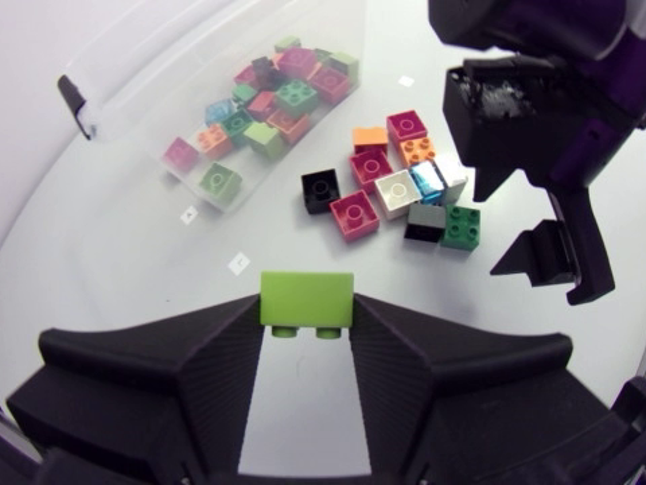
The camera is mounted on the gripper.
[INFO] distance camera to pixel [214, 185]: 24 centimeters
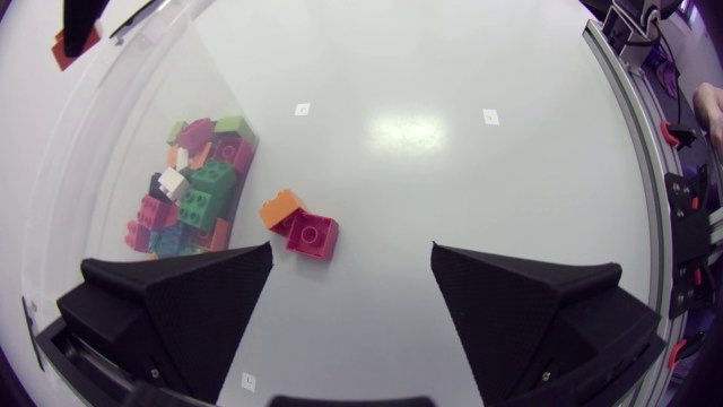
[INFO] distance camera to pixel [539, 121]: 21 centimeters
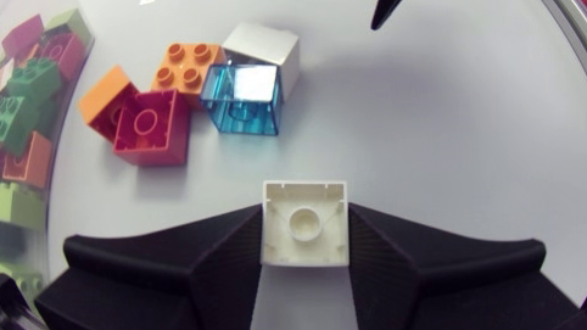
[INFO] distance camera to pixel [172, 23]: 16 centimeters
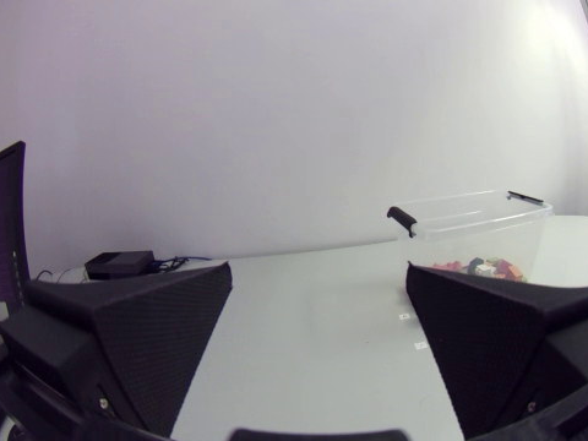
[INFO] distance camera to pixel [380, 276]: 60 centimeters
